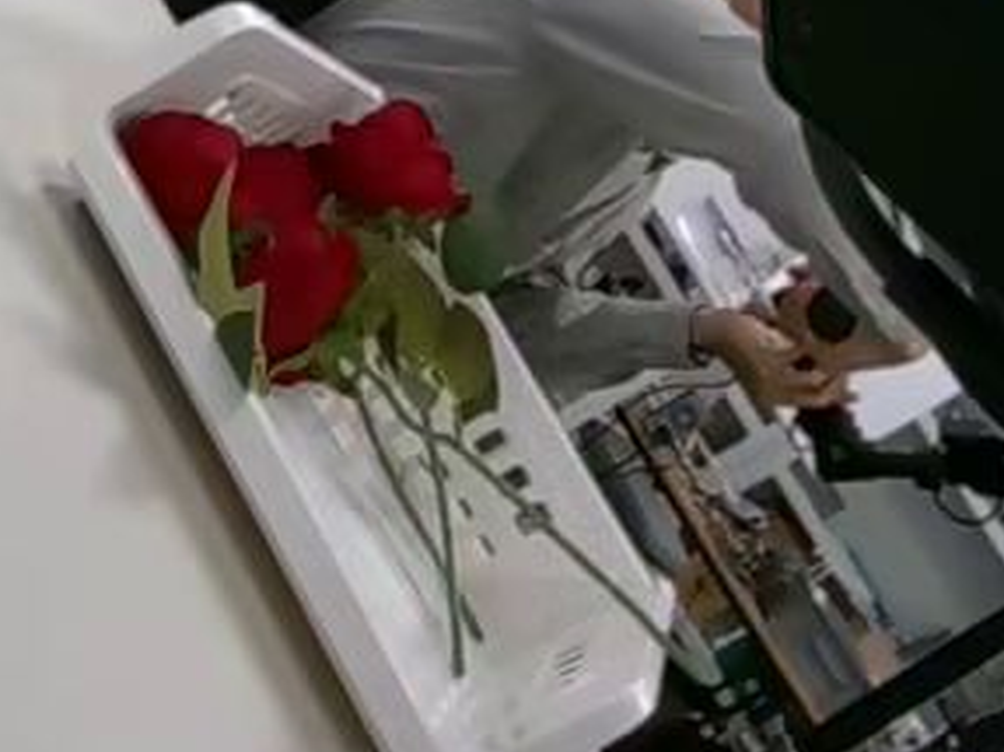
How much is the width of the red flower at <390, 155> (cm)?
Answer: Just about 6.8 cm.
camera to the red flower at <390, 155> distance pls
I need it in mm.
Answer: Approximately 777 mm.
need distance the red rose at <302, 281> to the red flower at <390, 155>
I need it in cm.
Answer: Around 11.9 cm, point to point.
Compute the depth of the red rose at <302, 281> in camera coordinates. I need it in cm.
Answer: Approximately 68.5 cm.
